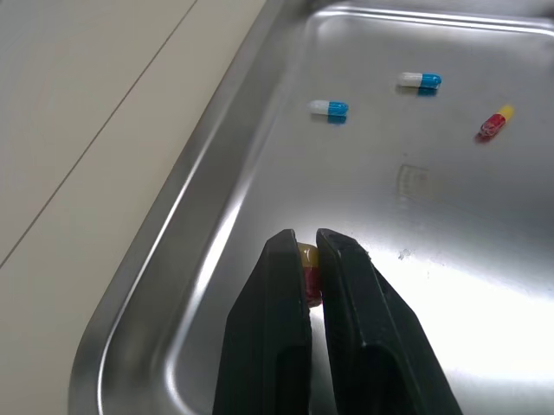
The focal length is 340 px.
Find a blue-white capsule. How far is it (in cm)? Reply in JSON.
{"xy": [431, 81], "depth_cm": 19.1}
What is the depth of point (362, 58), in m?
0.215
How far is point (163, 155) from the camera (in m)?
0.196
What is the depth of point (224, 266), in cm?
15.4
